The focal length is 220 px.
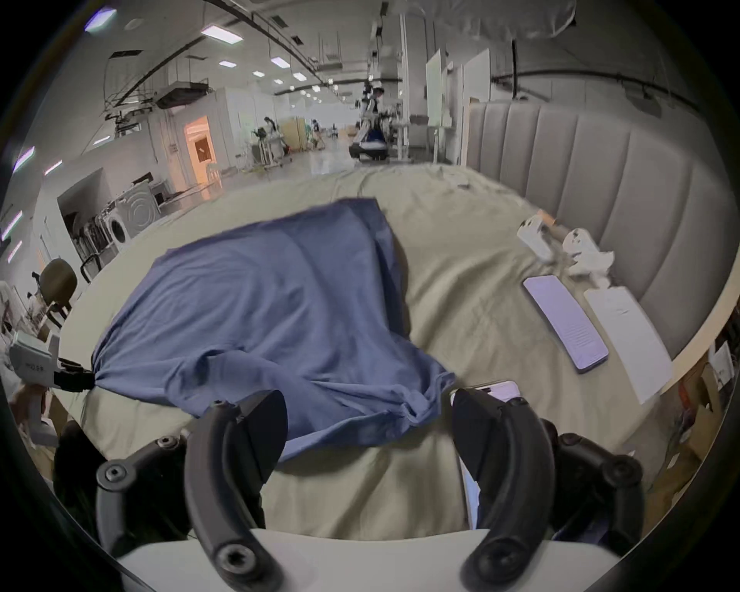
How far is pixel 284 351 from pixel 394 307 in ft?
0.440

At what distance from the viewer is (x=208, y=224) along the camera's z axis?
0.565 meters

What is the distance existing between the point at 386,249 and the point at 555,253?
35.1 cm

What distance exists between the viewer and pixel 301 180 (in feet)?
2.635

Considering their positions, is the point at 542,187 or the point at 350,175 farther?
the point at 350,175

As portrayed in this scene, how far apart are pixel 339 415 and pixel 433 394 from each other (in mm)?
80

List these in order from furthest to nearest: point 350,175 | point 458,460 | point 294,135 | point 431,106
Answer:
point 294,135, point 431,106, point 350,175, point 458,460

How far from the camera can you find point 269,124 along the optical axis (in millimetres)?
4490

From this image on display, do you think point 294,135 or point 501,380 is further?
point 294,135

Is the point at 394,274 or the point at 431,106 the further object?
the point at 431,106

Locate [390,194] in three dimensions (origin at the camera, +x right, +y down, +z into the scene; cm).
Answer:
(5.6, -28.7, 57.3)

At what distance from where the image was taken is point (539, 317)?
0.232m

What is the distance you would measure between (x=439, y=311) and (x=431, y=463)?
16.6 centimetres

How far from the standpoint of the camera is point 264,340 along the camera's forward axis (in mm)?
236

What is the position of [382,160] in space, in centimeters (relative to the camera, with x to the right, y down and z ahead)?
(22.1, -243.2, 344.9)

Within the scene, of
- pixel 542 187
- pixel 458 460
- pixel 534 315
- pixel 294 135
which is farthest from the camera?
pixel 294 135

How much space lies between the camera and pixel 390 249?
329mm

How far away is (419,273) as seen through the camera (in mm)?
306

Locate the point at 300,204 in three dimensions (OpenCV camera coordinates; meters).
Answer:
(-0.198, -0.262, 0.570)

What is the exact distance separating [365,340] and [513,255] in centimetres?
30.8

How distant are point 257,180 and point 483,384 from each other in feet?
16.160

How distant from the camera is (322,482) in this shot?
12.9cm

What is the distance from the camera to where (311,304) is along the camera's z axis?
0.898 feet
